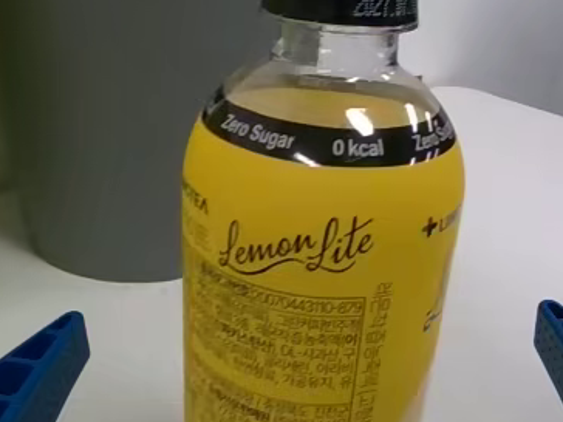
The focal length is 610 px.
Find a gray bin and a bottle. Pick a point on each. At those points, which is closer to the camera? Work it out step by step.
Gray bin: pixel (102, 2), depth ~ 27.9 cm
Bottle: pixel (322, 215), depth ~ 11.0 cm
Compare the depths: 11.0 < 27.9
Closer to the camera: bottle
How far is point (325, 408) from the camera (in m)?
0.126
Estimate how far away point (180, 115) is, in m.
0.313
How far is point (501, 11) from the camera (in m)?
0.831
